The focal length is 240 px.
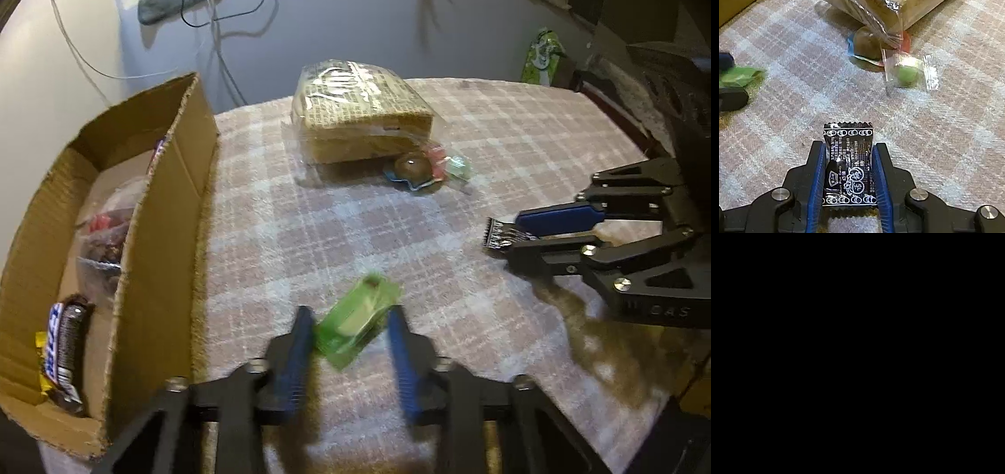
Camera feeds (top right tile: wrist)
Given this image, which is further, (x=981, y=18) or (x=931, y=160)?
(x=981, y=18)

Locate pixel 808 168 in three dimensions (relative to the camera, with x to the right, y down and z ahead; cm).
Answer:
(-2.2, 2.3, 9.7)

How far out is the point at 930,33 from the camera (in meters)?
0.17

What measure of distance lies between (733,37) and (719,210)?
17.8cm

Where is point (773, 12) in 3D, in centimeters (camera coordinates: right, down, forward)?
(-8.4, -9.7, 19.8)

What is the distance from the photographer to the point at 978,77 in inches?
5.86

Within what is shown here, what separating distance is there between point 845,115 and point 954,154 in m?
0.07

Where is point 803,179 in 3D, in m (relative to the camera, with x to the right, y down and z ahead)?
(-0.023, 0.026, 0.090)

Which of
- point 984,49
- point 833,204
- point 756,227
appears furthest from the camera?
point 984,49

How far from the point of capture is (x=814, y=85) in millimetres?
157

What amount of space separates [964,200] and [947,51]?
103 millimetres

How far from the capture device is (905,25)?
14.3cm

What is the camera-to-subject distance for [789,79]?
6.36 inches

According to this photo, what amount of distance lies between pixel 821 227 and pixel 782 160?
1.82 inches

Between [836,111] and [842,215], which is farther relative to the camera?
[836,111]

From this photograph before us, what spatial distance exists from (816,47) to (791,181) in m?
0.12

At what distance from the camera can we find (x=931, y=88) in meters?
0.15

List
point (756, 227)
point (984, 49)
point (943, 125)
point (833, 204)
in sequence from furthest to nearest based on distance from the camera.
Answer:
1. point (984, 49)
2. point (943, 125)
3. point (833, 204)
4. point (756, 227)

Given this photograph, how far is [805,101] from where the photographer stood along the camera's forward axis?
15.2 cm

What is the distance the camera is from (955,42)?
0.536 feet

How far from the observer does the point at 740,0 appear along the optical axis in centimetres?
19.5

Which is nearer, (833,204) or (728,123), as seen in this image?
(833,204)

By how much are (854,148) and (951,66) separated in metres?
0.09
